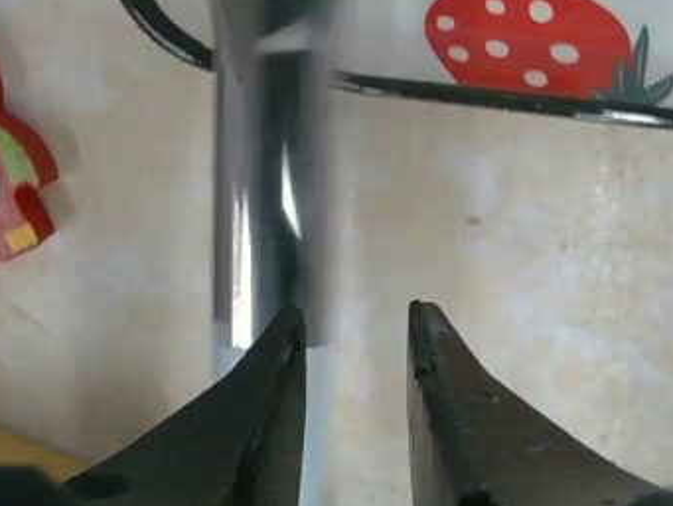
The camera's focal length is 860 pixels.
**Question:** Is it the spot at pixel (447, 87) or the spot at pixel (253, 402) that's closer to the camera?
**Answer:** The spot at pixel (253, 402) sits closer.

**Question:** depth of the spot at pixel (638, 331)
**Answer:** It's 29.7 centimeters away.

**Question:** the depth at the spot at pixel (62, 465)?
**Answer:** The depth is 29.1 centimeters.

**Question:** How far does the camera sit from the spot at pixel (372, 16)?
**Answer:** I'd estimate 26.4 centimeters.

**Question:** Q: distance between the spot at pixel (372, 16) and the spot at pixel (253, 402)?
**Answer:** Looks like 18.9 centimeters.

